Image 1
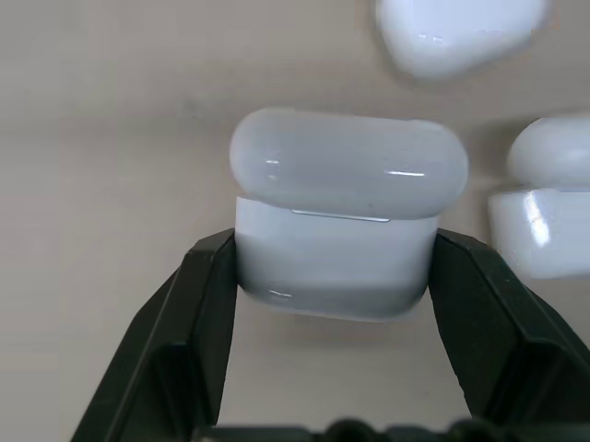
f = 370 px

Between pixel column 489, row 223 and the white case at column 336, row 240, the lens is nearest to the white case at column 336, row 240.
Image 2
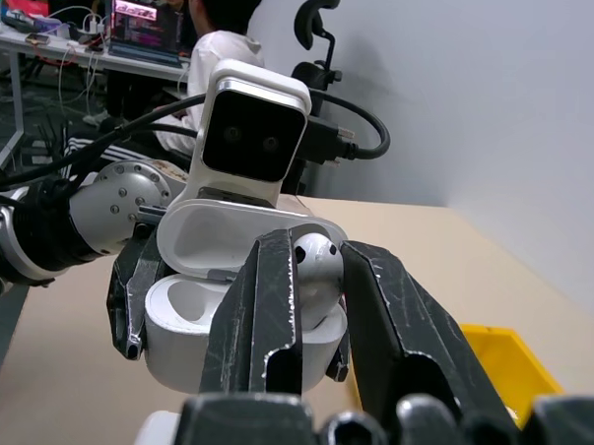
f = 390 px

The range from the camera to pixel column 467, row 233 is 79.6 cm.
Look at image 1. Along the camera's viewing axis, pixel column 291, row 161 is 7.2 cm out.
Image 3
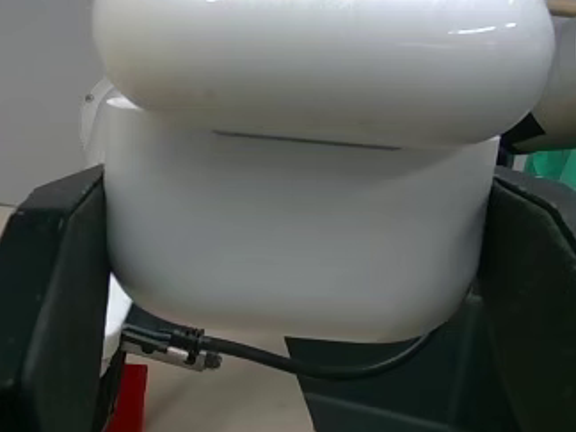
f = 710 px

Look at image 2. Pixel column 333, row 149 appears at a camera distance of 20.5 cm.
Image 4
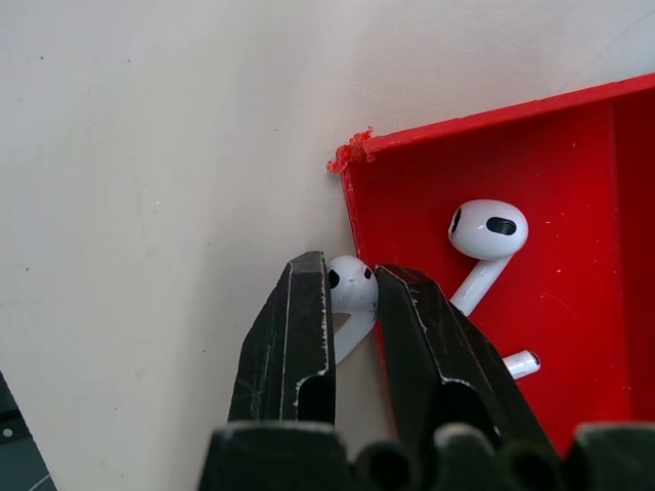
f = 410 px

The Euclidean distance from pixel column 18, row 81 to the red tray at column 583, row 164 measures 13.8 cm.
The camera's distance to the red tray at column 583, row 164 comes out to 10.5 cm.
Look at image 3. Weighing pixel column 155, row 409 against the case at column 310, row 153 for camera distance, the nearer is the case at column 310, row 153.
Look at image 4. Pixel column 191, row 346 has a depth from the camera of 10.3 cm.
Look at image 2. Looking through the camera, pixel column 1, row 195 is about 25.2 cm away.
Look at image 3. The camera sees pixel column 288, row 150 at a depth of 8.5 cm.
